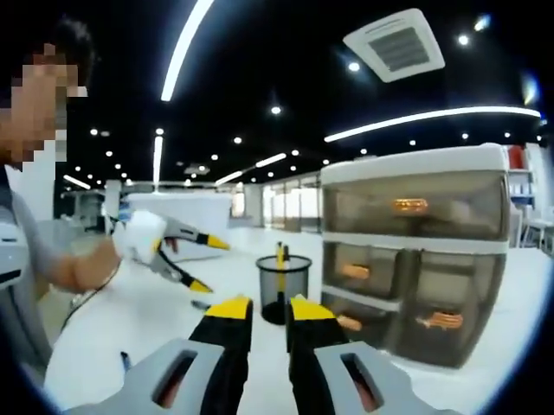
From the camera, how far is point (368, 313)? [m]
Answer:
Roughly 0.166 meters
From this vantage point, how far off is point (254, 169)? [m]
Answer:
Roughly 5.187 meters
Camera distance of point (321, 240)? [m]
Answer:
Roughly 1.041 meters
